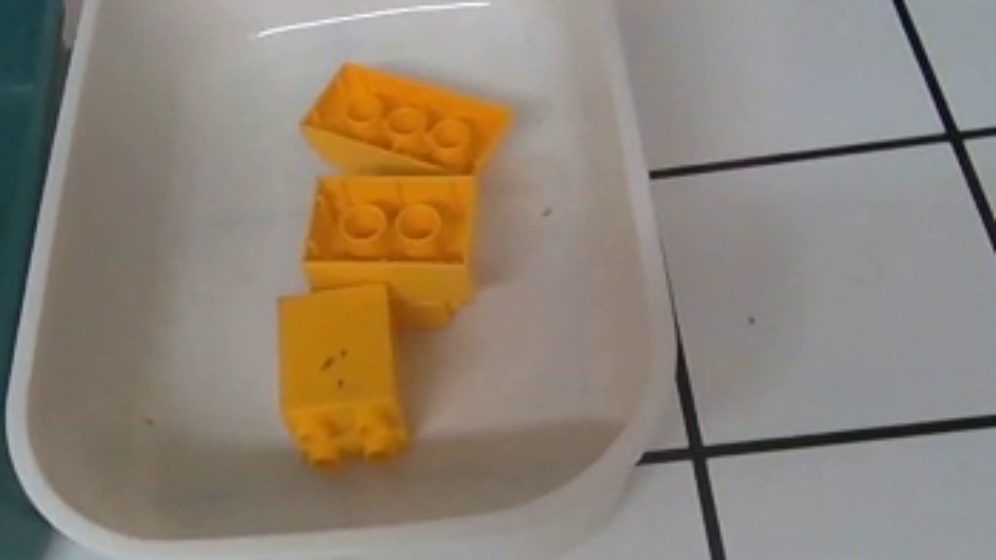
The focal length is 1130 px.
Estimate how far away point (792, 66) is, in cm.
38.4
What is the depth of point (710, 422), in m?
0.318
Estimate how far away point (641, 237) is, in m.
0.274
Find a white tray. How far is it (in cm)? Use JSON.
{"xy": [186, 180], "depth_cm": 38.7}
